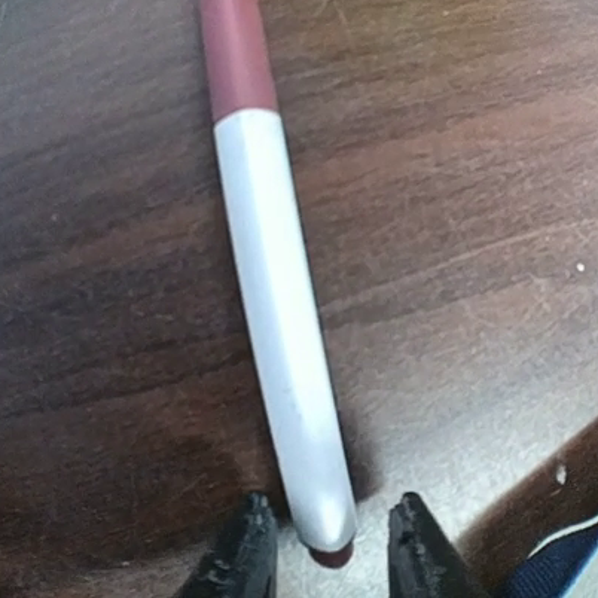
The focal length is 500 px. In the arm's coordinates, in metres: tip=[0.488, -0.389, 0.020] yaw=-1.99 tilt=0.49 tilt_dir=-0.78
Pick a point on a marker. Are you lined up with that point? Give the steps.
Marker: pixel (278, 301)
Going straight down, the gripper lands at: (331, 515)
Error right in the image ~ -0.010 m
Error up in the image ~ 0.045 m
Image right, in the arm's axes = (cos(yaw), sin(yaw)) = (cos(-1.99), sin(-1.99)) = (-0.407, -0.913)
Image up, in the arm's axes = (-sin(yaw), cos(yaw)) = (0.913, -0.407)
Move = error right * image right + error up * image up = -0.010 * (-0.407, -0.913) + 0.045 * (0.913, -0.407) = (0.045, -0.009) m
New position = tip + move = (0.488, -0.389) + (0.045, -0.009) = (0.533, -0.398) m
Distance to move = sqrt(0.045**2 + (-0.009)**2) = 0.046 m
Lined up (within 0.02 m)? 0.046 >= 0.02, so no
